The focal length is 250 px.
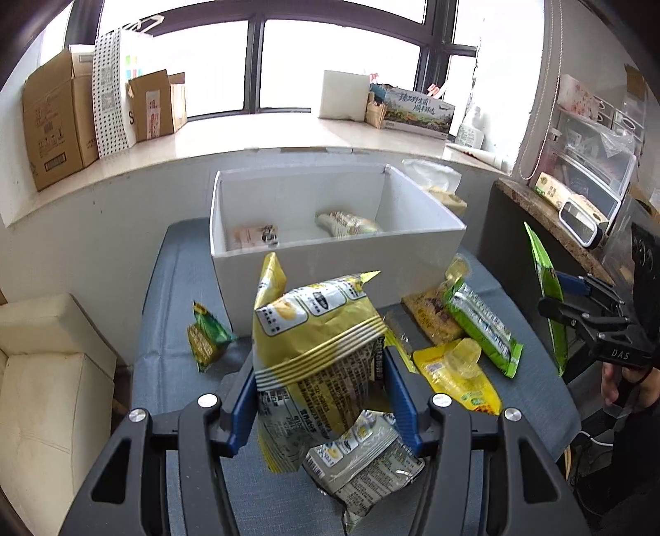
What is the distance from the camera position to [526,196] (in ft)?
1.667

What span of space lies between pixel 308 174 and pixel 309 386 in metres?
0.355

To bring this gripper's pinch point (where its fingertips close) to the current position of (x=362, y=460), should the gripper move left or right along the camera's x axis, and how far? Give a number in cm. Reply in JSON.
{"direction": "right", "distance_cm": 2.9}

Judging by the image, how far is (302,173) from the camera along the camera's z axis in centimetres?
36.8

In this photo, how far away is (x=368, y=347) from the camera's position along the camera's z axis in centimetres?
9.9

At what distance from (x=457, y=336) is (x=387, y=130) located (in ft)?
2.232

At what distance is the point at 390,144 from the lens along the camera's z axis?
1.683 feet

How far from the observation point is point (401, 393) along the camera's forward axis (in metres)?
0.081

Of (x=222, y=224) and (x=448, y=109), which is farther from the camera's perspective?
(x=448, y=109)

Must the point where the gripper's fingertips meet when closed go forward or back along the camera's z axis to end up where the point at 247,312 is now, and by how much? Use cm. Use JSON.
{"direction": "forward", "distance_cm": 12.1}

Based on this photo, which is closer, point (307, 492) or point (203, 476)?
point (203, 476)

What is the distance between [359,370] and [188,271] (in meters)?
0.336

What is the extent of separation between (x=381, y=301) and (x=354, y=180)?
218 mm

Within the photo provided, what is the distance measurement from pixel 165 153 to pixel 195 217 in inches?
6.35

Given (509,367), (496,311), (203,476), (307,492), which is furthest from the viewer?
(496,311)

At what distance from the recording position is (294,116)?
2.324 ft

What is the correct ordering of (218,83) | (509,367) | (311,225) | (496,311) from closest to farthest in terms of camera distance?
(509,367) → (496,311) → (311,225) → (218,83)

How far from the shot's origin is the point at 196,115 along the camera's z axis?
2.267 feet

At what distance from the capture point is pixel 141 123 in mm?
471

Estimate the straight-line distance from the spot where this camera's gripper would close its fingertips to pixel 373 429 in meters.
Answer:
0.114

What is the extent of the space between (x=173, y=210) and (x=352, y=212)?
0.348 metres

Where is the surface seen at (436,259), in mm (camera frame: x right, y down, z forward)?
(139, -33, 296)

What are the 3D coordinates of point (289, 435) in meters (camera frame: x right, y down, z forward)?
(-0.014, 0.060, 0.088)

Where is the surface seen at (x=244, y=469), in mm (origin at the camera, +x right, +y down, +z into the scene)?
(-73, 166, 176)

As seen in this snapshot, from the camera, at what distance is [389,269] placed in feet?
0.910

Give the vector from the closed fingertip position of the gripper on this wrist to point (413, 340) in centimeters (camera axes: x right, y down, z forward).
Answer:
(10.8, 3.3, 16.4)

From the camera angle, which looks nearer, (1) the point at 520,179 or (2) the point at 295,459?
(2) the point at 295,459
